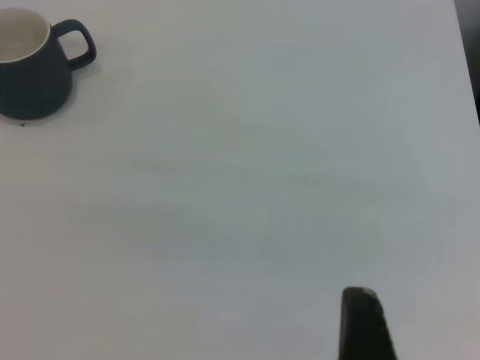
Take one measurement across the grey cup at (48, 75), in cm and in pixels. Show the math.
Actual span ≈ 9.7 cm
Endpoints: (48, 22), (48, 115)
Span in the image = 115 - 22 = 93 px
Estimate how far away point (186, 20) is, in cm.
63.5
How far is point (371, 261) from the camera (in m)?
0.49
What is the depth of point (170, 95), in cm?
57.4
